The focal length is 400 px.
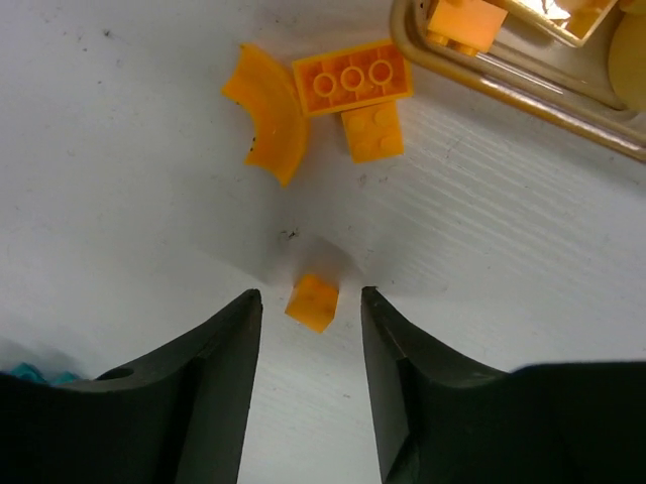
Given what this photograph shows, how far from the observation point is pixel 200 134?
0.448 feet

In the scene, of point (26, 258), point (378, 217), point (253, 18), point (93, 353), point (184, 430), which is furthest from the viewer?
point (93, 353)

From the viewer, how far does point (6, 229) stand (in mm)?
168

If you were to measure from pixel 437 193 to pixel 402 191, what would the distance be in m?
0.01

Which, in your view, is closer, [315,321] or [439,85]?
[439,85]

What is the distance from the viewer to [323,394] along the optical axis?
18.7cm

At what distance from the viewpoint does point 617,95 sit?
4.33 inches

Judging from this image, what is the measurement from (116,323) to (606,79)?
20.8cm

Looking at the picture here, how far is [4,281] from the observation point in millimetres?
183

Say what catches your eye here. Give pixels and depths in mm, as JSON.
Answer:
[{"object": "long brick", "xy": [352, 78], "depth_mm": 113}, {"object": "small orange cube lego", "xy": [312, 300], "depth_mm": 151}, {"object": "small brick", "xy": [372, 131], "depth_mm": 119}, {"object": "amber bin", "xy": [505, 71], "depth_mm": 113}]

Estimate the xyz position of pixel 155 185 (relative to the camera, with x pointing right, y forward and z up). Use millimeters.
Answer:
(-63, 148, 22)

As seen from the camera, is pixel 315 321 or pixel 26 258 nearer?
pixel 315 321

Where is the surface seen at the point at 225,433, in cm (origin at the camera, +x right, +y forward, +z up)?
(-2.5, 9.9, -4.7)

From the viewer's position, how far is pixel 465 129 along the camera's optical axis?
12.3 cm

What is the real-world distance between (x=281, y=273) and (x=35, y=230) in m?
0.11

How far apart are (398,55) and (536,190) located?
63 millimetres

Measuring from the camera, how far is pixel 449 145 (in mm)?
126

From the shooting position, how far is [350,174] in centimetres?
13.6
